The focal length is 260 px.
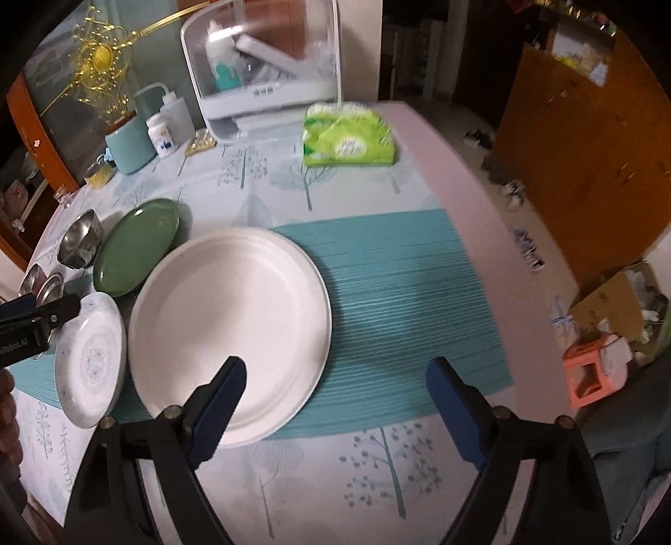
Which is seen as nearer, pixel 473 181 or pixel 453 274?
pixel 453 274

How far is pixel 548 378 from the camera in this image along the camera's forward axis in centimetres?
19.3

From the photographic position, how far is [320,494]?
16.3cm

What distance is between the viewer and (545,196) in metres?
1.166

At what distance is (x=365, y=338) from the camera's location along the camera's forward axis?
0.229 metres

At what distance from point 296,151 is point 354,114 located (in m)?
0.117

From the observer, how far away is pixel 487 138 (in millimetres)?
1619

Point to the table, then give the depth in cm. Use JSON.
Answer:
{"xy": [419, 138], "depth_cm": 39.2}

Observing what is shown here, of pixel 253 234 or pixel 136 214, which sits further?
pixel 136 214

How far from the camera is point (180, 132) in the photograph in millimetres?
415

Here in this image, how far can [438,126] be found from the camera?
1786 mm

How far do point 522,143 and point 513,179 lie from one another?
0.284 m

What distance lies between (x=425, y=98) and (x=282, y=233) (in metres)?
3.012

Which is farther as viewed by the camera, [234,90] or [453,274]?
[234,90]

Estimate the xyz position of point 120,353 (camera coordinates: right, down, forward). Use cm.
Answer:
(-22.3, 6.7, 18.9)

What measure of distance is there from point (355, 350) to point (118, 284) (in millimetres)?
328

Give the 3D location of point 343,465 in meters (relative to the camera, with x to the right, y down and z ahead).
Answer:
(0.006, 0.146, 0.175)

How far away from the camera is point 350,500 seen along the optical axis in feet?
0.523
